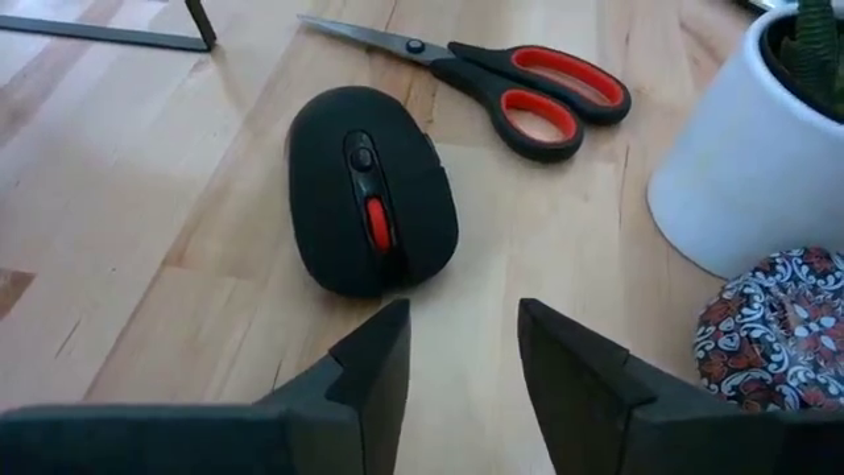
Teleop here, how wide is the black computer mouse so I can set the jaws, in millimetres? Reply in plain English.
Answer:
roughly 59 mm
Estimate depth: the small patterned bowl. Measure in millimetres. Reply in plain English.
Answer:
It's 119 mm away.
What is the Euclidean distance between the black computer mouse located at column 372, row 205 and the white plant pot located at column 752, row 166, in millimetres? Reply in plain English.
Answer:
Estimated: 126 mm.
